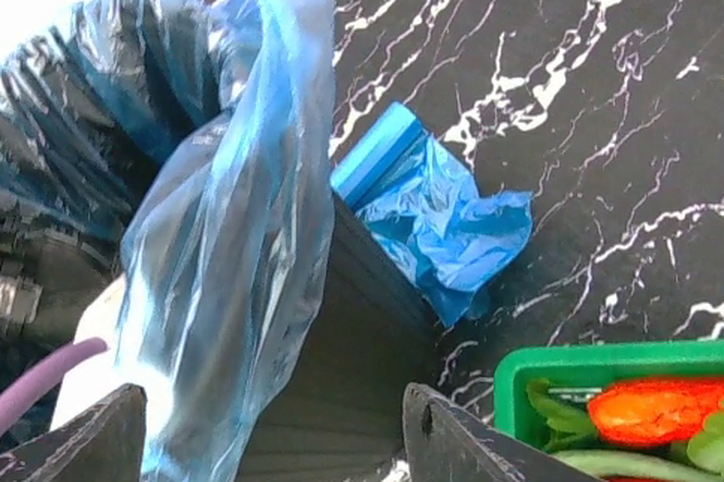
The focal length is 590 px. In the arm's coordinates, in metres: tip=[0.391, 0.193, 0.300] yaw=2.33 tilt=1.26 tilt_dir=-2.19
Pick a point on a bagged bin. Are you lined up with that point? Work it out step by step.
Bagged bin: pixel (163, 121)
Going straight down, the gripper lands at: (501, 477)
Gap right in the image ≈ -0.091 m
Gap up in the image ≈ 0.154 m
Image right, in the arm's axes = (cos(yaw), sin(yaw)) = (cos(2.33), sin(2.33)) = (-0.688, 0.725)
Image up, in the arm's axes = (-sin(yaw), cos(yaw)) = (-0.725, -0.688)
Move = gap right × image right + gap up × image up = -0.091 × (-0.688, 0.725) + 0.154 × (-0.725, -0.688) = (-0.049, -0.172) m
New position = tip + move = (0.391, 0.193) + (-0.049, -0.172) = (0.342, 0.021) m
Distance to move = √((-0.049)² + (-0.172)²) = 0.179 m
Lined up (within 0.02 m)? 0.179 ≥ 0.02, so no
